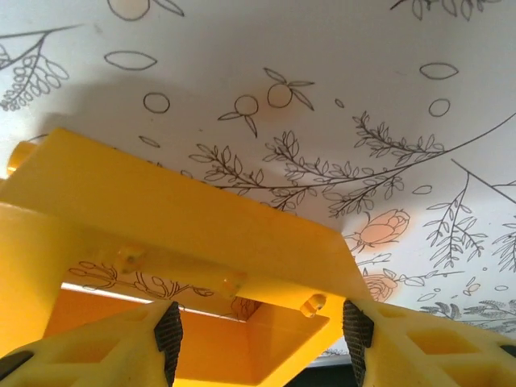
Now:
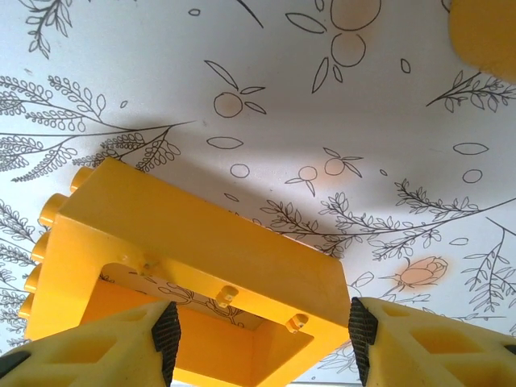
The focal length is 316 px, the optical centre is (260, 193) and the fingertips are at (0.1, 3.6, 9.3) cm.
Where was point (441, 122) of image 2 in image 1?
[407, 34]
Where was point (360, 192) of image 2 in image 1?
[313, 130]
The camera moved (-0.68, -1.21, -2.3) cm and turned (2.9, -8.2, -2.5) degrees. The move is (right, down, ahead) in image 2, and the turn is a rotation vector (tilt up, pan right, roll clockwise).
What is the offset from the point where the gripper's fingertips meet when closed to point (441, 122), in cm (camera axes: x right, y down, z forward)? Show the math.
Match in image 1: (407, 34)
Lens distortion: small
Corrected for the turn = (407, 34) rotated by (-2.9, 8.2, 2.5) degrees = (469, 49)
Disparity in y = 49 - 122 = -73 px
Pixels from centre = 49 - 193 = -144 px
Depth = (focal length * move down - pixels from centre * move ahead) / disparity = (316 * (-1.21) - (-144) * (-2.3)) / (-73) = (-382.36 - 331.2) / (-73) = -713.56 / (-73) = 9.8 cm
Right of the camera = (x - centre x) * depth / focal length = (441 - 260) * 9.8 / 316 = 5.6 cm
Down from the camera = (y - centre y) * depth / focal length = (122 - 193) * 9.8 / 316 = -2.2 cm
Offset = (right, down, depth) - fingertips = (5.6, -2.2, 9.8) - (0.1, 3.6, 9.3) = (5.5, -5.8, 0.5) cm
Is that point where the fingertips would close? no
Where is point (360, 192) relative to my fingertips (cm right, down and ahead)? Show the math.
Match in image 1: (313, 130)
Lens distortion: small
Corrected for the turn = (313, 130) rotated by (-2.9, 8.2, 2.5) degrees = (363, 148)
Disparity in y = 148 - 192 = -44 px
Pixels from centre = 148 - 193 = -45 px
Depth = (focal length * move down - pixels from centre * move ahead) / disparity = (316 * (-1.21) - (-45) * (-2.3)) / (-44) = (-382.36 - 103.5) / (-44) = -485.86 / (-44) = 11.0 cm
Right of the camera = (x - centre x) * depth / focal length = (360 - 260) * 11.0 / 316 = 3.5 cm
Down from the camera = (y - centre y) * depth / focal length = (192 - 193) * 11.0 / 316 = 0.0 cm
Offset = (right, down, depth) - fingertips = (3.5, 0.0, 11.0) - (0.1, 3.6, 9.3) = (3.4, -3.6, 1.7) cm
Is that point where the fingertips would close? no
